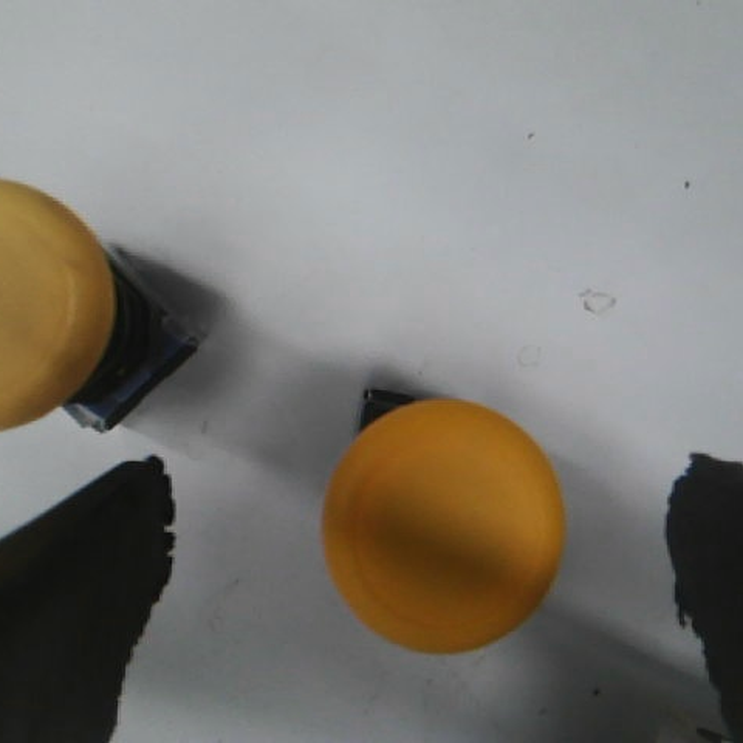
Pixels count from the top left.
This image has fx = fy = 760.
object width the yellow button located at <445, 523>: 4 cm.
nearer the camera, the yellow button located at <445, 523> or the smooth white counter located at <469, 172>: The yellow button.
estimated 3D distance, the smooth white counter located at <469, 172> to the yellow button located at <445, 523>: 11 cm.
